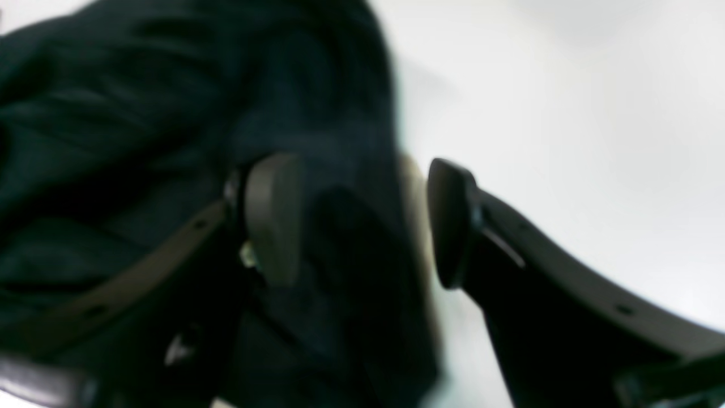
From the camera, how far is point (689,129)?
4.1 in.
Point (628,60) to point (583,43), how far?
0.6 in.
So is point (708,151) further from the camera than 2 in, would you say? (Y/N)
Y.
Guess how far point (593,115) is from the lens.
4.2 in.
